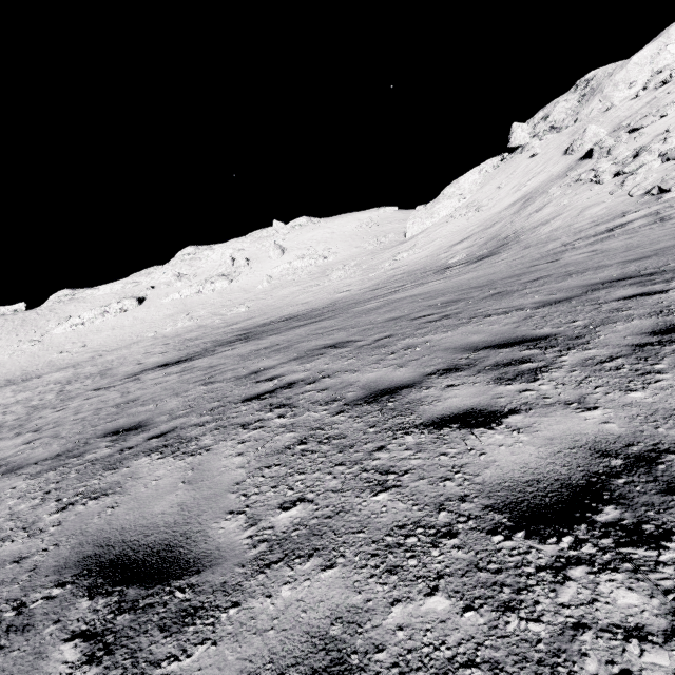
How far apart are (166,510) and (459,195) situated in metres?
51.9

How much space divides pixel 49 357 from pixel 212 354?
43576mm

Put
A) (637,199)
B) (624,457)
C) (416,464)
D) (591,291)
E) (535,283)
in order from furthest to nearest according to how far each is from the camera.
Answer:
(637,199) > (535,283) > (591,291) > (416,464) > (624,457)

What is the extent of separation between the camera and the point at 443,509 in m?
1.76

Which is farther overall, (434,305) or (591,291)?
(434,305)

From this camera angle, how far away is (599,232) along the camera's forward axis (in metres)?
15.6

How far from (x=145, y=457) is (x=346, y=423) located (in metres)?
2.38

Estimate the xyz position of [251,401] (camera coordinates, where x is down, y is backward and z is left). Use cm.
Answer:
(92, -485, 124)

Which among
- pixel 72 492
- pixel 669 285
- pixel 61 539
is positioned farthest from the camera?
pixel 669 285

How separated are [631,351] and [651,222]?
15.7m

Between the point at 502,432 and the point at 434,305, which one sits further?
the point at 434,305

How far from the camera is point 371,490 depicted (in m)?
2.07

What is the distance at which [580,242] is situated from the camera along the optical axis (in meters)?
15.6

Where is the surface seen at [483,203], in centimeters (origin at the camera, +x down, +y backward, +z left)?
(-1538, -3859, -1670)

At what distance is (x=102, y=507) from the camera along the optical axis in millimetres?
2840

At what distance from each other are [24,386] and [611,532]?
140ft

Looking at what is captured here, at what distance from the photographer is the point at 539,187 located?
3130 centimetres

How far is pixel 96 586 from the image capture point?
1898 mm

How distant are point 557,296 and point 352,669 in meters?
6.73

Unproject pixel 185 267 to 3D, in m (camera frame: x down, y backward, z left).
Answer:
(-13.68, -65.81, 29.72)

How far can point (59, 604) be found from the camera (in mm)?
1835

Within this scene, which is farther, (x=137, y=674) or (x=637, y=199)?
(x=637, y=199)

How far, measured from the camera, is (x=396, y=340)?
20.1ft
